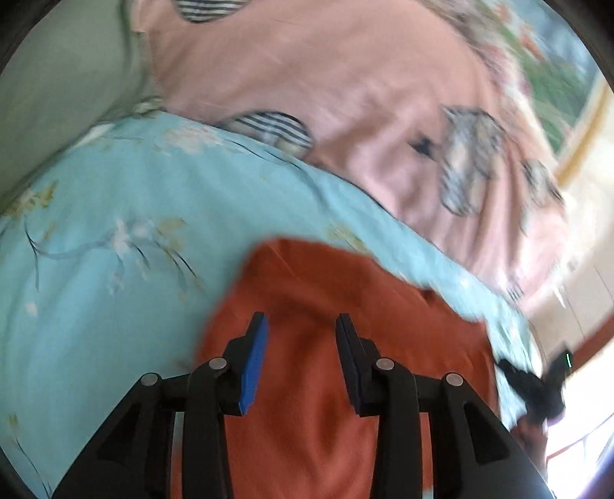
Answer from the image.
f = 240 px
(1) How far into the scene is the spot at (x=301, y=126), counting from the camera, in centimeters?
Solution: That's 29.6 cm.
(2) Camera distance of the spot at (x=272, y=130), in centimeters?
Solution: 30.3 cm from the camera.
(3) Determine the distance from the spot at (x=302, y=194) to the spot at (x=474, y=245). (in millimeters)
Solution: Approximately 400 mm.
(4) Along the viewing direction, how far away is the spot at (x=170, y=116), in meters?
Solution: Its depth is about 0.249 m.
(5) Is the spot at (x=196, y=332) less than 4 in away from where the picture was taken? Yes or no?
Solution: No.
